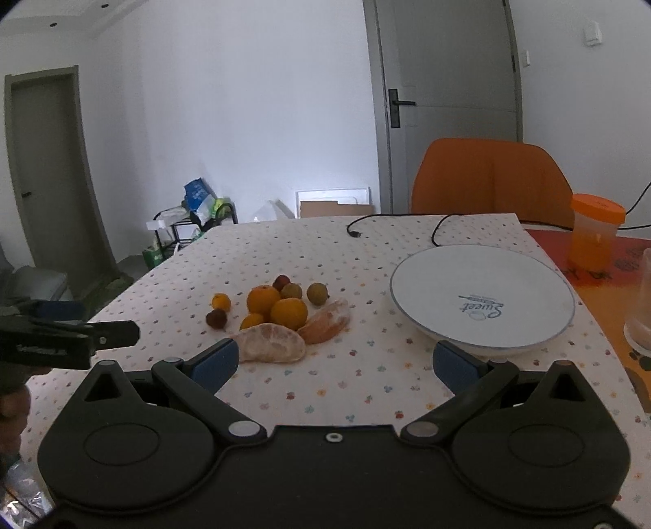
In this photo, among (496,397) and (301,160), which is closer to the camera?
(496,397)

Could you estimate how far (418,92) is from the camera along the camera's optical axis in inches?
57.28

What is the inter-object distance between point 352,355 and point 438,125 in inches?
64.27

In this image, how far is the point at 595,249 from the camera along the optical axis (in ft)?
1.12

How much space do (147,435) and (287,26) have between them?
202.0 cm

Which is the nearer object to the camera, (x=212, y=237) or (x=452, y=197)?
(x=212, y=237)

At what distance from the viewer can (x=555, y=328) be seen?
221 mm

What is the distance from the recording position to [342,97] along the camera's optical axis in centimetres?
155.9

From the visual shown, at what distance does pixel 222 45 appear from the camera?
147.6 centimetres

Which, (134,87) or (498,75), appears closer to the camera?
(498,75)

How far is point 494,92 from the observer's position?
1345mm

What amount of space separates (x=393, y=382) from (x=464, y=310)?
0.13 metres

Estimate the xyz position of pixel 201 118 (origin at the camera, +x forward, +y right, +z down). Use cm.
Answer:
(173.9, -91.0, -103.4)

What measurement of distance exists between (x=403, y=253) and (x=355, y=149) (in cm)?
140.7

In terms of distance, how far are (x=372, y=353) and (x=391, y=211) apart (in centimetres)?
162.2

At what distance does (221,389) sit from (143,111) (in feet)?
7.97

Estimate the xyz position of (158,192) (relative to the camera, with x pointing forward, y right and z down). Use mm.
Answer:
(2058, -1389, -617)

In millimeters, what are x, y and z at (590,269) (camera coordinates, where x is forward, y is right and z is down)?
(357, 403, -2)

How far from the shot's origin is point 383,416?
0.21 m

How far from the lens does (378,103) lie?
1525 mm

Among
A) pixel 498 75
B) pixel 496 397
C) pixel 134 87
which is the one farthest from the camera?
pixel 134 87

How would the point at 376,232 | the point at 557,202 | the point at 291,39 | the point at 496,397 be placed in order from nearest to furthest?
the point at 496,397
the point at 376,232
the point at 557,202
the point at 291,39

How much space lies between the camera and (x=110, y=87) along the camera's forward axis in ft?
5.47
